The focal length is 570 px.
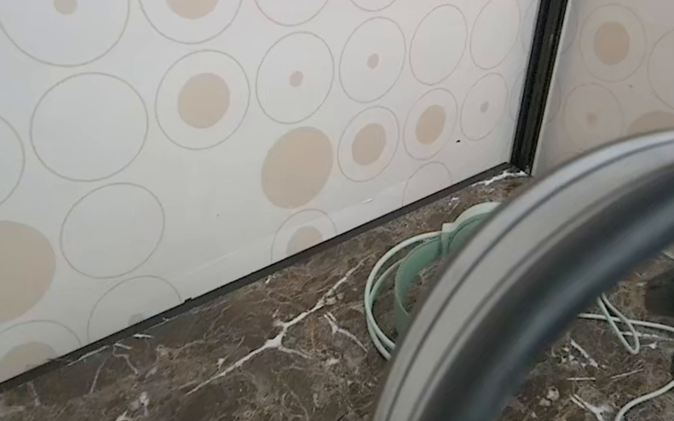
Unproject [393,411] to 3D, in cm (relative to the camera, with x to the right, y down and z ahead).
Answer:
(0.7, 2.4, 7.5)

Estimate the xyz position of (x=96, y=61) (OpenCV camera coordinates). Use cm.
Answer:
(-21.6, -12.7, 52.9)

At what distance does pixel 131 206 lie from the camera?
61.6 centimetres

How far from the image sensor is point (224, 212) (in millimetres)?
687

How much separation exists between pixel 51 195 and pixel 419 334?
0.562 meters

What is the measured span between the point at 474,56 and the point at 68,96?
1.753ft

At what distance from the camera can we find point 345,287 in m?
0.689

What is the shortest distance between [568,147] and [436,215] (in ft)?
0.897

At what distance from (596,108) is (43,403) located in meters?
0.787

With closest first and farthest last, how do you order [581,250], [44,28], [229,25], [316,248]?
[581,250]
[44,28]
[229,25]
[316,248]

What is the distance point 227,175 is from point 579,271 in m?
0.625

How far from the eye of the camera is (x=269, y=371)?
1.945 feet

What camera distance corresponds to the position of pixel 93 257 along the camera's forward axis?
0.616 meters

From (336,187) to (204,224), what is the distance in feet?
0.605

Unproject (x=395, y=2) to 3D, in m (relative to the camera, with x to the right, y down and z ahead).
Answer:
(0.073, -0.238, 0.685)

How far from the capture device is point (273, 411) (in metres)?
0.557

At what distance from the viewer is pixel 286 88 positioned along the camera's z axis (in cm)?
65.8

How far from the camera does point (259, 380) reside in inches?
22.94

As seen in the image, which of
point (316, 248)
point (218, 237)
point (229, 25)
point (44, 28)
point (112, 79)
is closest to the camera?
point (44, 28)

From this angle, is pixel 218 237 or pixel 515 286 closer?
pixel 515 286

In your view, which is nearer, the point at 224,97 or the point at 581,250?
the point at 581,250

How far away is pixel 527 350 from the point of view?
0.062 meters

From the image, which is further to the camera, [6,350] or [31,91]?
[6,350]
